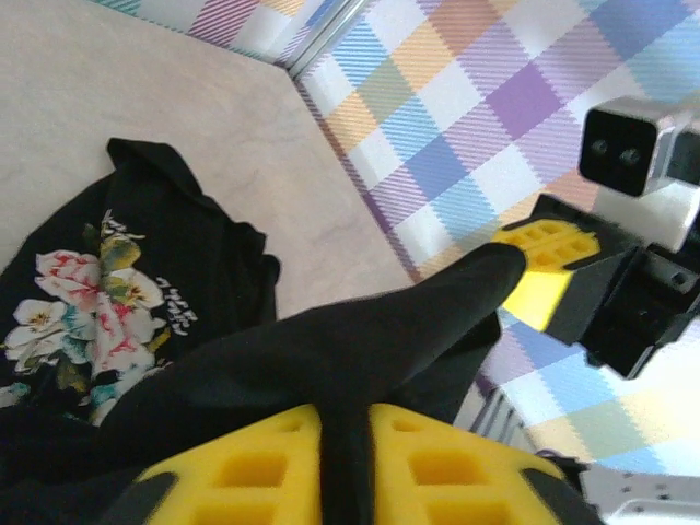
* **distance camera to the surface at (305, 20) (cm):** 77.5
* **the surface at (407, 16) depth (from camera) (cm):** 74.9
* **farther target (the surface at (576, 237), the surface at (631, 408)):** surface at (631, 408)
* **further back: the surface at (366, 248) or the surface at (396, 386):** surface at (366, 248)
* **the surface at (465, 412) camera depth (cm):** 64.8
